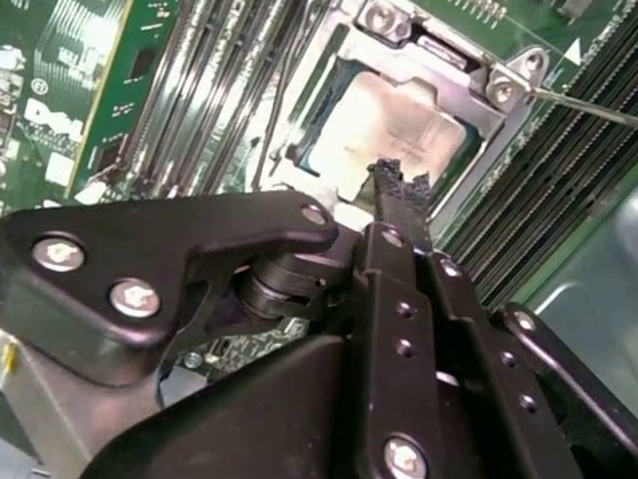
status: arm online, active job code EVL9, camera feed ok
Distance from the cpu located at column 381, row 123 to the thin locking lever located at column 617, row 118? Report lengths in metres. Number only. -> 0.079
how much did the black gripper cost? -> can't tell from the photo
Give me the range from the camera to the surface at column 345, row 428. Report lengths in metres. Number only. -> 0.067
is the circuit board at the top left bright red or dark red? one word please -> green
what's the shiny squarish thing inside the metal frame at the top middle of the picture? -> it's a cpu sitting in its socket.
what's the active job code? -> it's EVL9
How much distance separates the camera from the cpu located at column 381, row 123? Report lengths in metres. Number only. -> 0.174
